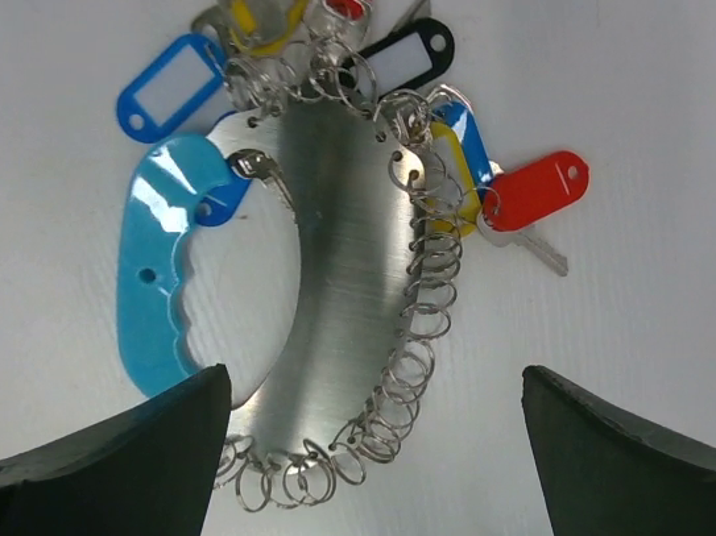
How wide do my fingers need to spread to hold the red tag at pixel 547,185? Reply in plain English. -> Best guess: 22 mm.
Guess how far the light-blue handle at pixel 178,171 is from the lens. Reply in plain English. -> Close to 196 mm.
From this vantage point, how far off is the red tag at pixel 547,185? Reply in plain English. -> The camera is 214 mm from the red tag at pixel 547,185.
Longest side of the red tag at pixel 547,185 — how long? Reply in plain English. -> 50 mm.
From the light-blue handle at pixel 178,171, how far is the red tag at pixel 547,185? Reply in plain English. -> Around 148 mm, point to point.
